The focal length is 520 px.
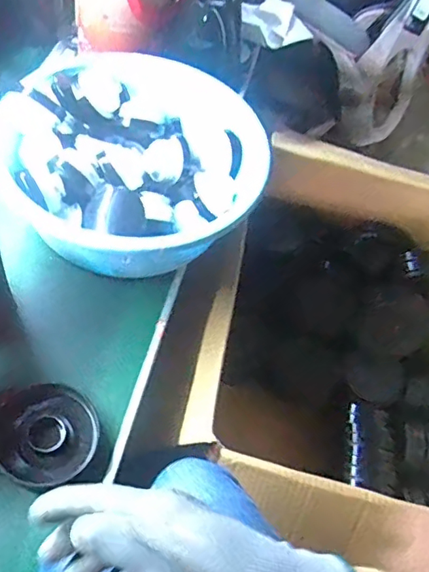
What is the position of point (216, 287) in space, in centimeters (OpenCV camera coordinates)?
(0.0, 0.4, 76.7)

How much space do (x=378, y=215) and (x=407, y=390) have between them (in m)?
0.349

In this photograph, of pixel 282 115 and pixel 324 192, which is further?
pixel 282 115

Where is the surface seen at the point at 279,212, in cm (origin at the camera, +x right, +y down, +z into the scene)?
(12.8, -14.9, 111.3)

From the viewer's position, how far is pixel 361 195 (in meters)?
1.072

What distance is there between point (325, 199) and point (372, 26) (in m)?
0.457

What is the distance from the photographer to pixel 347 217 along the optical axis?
111.6cm

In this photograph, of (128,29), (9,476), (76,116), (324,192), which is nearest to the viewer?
(9,476)

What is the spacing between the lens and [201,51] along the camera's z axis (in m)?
0.838

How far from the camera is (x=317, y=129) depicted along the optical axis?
1.508 m

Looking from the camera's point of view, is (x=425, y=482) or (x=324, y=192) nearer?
(x=425, y=482)

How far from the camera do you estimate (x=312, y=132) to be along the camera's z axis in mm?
1523

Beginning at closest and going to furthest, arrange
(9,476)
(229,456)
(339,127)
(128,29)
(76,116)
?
(9,476) → (229,456) → (76,116) → (128,29) → (339,127)

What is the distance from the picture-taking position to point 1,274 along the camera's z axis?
2.068ft

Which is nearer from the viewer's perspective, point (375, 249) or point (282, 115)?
point (375, 249)

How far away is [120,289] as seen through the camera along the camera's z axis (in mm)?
693

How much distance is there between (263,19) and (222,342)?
2.206ft

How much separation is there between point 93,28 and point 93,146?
0.882ft

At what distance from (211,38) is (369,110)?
702 millimetres

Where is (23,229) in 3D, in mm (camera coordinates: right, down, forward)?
(-260, -76, 677)

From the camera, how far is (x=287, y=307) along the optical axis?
1127 mm

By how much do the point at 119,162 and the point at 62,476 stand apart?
423 mm

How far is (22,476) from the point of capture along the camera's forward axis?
0.549 m
